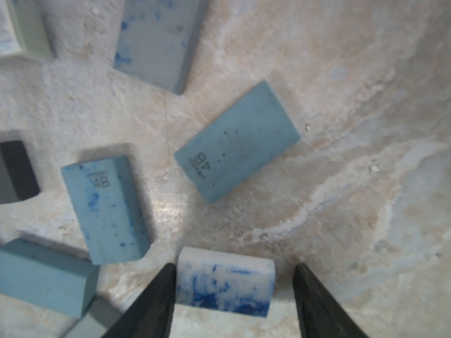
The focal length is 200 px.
Please report the left/right offset of the teal eraser at pixel (100, 181) from the gripper. Report lengths in cm.
The sideways correction needed to align the end effector with the teal eraser at pixel (100, 181) is 5.7 cm to the left.
Please report the left/right offset of the white eraser at pixel (222, 281) from the gripper. Report lengths in cm.
The sideways correction needed to align the end effector with the white eraser at pixel (222, 281) is 0.7 cm to the left.
gripper cam: up or down to line up with the teal eraser at pixel (100, 181)?
For the jaws to point directly at the teal eraser at pixel (100, 181), the camera frame direction is up.
What advance is still needed to bring the fingertips level with the teal eraser at pixel (100, 181), in cm?
For the fingertips to be even with the teal eraser at pixel (100, 181), the arm must advance 0.7 cm.
